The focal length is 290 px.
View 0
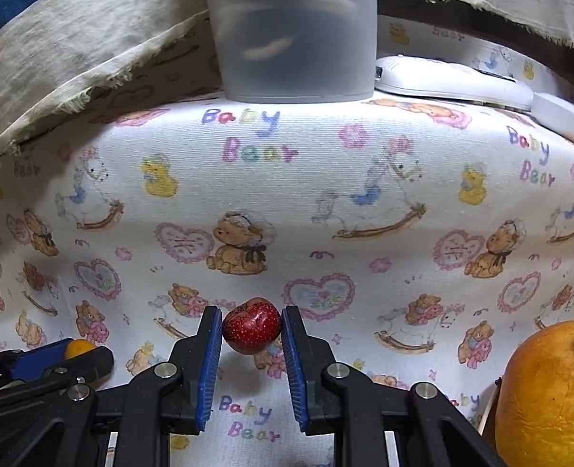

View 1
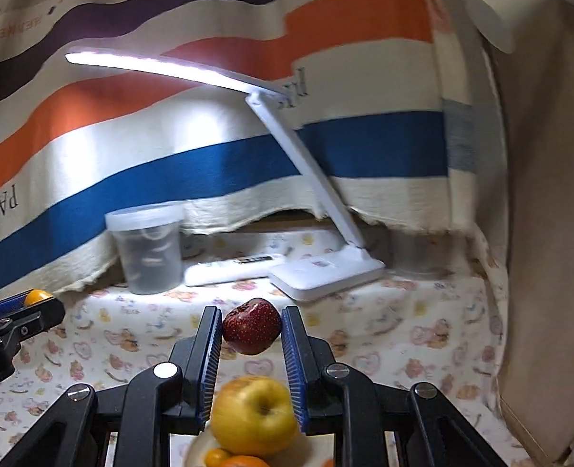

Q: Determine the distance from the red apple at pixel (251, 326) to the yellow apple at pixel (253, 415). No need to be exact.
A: Somewhere around 16 cm.
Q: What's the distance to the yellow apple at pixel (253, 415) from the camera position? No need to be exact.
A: Somewhere near 22 cm.
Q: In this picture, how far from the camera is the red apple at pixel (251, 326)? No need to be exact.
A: It's roughly 11 cm from the lens.
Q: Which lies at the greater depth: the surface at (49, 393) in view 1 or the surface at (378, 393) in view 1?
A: The surface at (49, 393) in view 1, by depth.
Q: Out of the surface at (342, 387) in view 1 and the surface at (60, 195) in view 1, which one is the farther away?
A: The surface at (60, 195) in view 1.
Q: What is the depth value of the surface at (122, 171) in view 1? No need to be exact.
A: It's roughly 36 cm from the lens.
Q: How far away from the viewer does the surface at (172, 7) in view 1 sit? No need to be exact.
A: Roughly 29 cm.
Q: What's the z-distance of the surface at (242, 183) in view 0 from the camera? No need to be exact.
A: Roughly 11 cm.
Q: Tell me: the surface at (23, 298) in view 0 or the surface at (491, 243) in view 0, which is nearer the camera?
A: It's the surface at (491, 243) in view 0.
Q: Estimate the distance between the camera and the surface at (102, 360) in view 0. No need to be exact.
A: Its depth is about 14 cm.
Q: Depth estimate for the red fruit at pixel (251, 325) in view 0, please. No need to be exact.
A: I'd say 11 cm.
